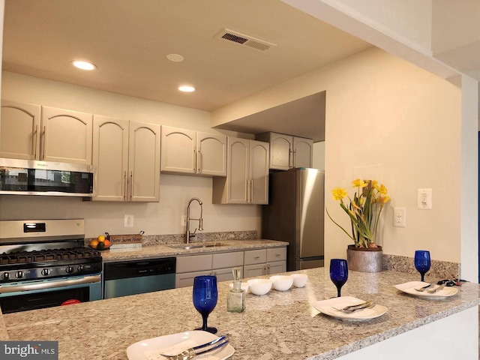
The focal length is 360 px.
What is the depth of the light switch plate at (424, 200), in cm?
219.3
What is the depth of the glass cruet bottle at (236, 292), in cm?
139.9
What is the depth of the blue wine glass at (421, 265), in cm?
185.5
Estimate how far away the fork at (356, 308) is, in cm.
139.2
